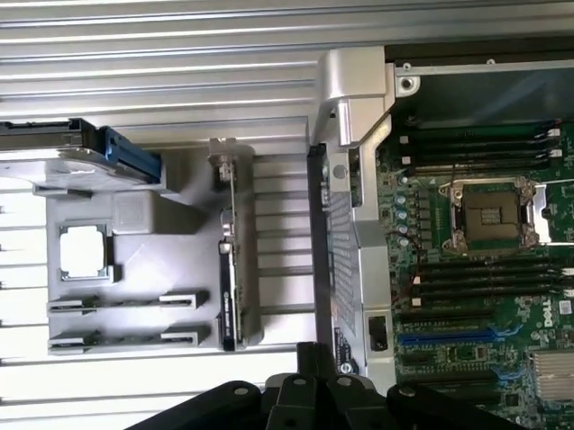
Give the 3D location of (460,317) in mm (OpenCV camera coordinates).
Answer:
(172, 101, 348)

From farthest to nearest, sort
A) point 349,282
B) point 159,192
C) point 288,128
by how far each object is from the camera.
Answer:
1. point 288,128
2. point 159,192
3. point 349,282

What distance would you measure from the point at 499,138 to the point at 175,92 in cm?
34.3

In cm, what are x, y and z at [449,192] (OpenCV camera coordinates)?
(16.3, -2.3, 35.6)

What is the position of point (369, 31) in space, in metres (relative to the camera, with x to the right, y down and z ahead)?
(0.088, -0.198, 0.382)

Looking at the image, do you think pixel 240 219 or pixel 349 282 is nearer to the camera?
pixel 349 282

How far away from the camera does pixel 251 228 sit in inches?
14.81

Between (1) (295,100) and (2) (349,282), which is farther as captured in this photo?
(1) (295,100)

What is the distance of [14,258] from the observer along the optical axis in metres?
0.373

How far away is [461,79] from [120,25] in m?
0.360

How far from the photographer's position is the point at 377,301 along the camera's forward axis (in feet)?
0.661

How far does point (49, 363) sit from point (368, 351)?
0.349 metres

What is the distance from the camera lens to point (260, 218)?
1.243ft

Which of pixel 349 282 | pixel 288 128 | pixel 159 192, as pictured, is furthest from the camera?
pixel 288 128

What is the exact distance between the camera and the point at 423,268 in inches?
13.82

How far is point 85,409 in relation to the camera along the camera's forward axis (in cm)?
36.3

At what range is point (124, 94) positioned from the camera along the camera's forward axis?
0.385 meters

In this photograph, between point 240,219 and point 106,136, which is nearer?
point 106,136

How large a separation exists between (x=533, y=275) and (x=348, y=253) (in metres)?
0.235

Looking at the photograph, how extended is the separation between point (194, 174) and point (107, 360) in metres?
0.215

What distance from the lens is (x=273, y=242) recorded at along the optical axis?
37.7 cm

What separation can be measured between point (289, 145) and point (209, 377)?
10.20 inches

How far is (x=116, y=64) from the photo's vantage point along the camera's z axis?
38.7cm
